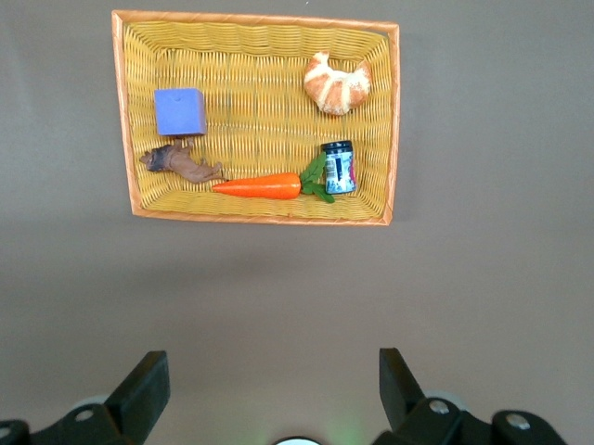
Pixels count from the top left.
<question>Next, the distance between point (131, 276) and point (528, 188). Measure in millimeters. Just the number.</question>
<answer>692</answer>
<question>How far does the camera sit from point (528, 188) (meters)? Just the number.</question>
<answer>0.597</answer>
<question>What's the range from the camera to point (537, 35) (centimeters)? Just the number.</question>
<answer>55.1</answer>
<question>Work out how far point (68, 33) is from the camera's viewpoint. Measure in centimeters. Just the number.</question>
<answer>54.7</answer>
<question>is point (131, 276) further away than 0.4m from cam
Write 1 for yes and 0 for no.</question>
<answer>1</answer>
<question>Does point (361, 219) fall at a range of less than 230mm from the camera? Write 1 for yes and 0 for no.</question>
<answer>0</answer>
